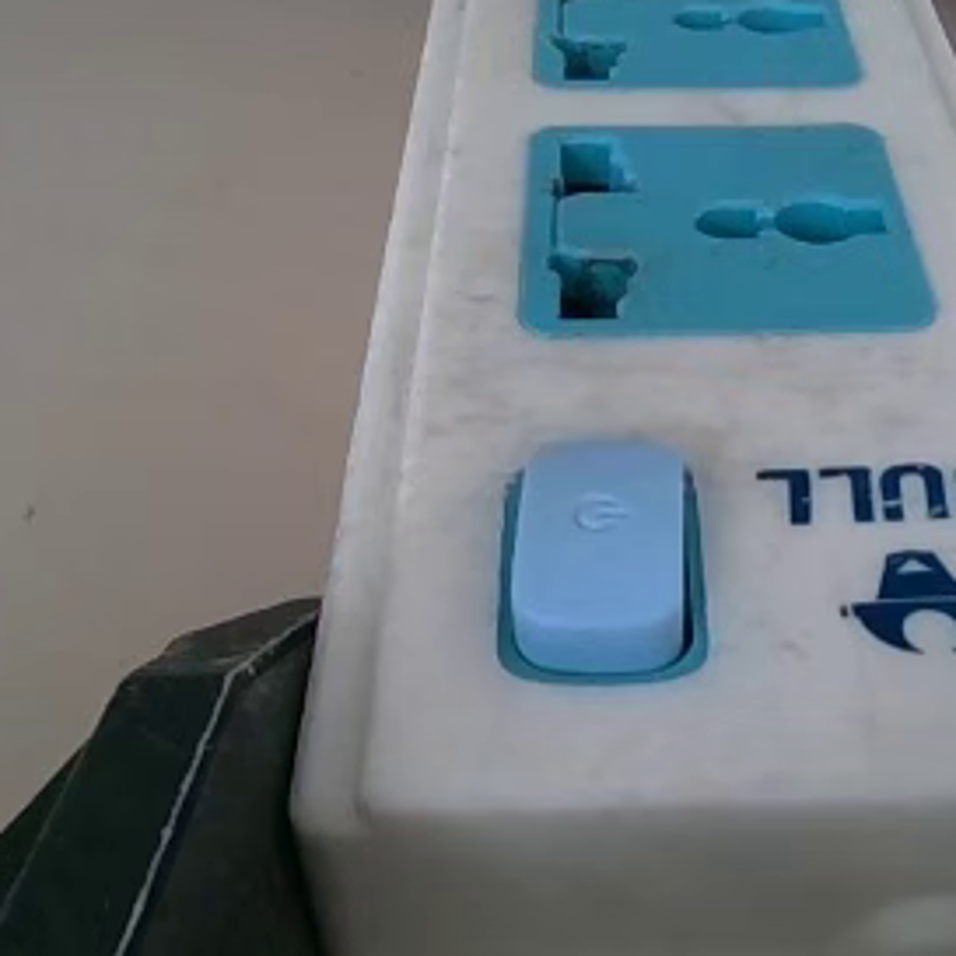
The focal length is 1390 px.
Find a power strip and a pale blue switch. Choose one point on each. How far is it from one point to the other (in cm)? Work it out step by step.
Power strip: at (765, 670), depth ≈ 8.0 cm
Pale blue switch: at (600, 593), depth ≈ 8.0 cm
Difference in the image plane ≈ 1.1 cm
Depth difference = 8.0 − 8.0 = 0.0 cm
Total distance = √(difference in the image plane² + depth difference²) = √(1.1² + 0.0²) = 1.1 cm
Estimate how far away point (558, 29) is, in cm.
14.2
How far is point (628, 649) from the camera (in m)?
0.079
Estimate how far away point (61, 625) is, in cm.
13.6
